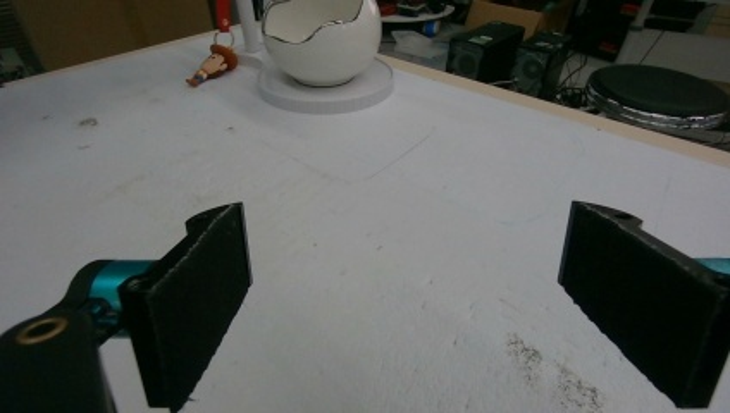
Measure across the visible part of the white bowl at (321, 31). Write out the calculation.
Physical size: about 12.3 cm
Edge pixels: (264, 43), (379, 43)
Size in pixels = 379 - 264 = 115 px
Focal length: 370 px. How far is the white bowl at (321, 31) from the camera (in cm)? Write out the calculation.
Distance from the camera = focal length * physical size / size in pixels = 370 * 12.3 / 115 = 39.6 cm
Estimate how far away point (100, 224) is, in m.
0.271
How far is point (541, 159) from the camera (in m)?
0.343
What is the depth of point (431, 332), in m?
0.207
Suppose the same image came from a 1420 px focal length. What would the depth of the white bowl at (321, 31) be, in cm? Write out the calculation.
Distance from the camera = focal length * physical size / size in pixels = 1420 * 12.3 / 115 = 151.9 cm
